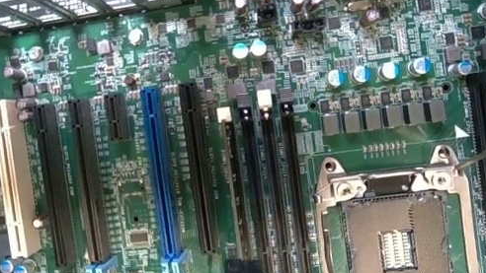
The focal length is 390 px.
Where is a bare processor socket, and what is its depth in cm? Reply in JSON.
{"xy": [395, 242], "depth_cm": 19.9}
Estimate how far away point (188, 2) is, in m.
0.208
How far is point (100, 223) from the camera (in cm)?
21.1
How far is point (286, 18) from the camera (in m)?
0.203
